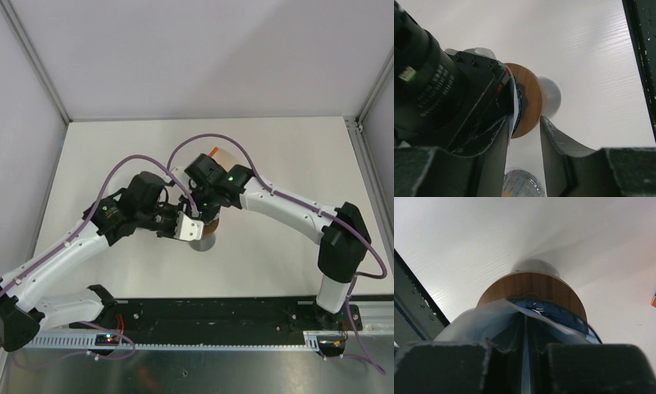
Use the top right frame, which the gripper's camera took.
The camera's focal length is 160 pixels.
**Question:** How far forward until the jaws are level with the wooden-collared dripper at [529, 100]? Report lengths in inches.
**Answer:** About 1.5 in.

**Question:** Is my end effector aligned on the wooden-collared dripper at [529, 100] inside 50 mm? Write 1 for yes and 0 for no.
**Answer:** 1

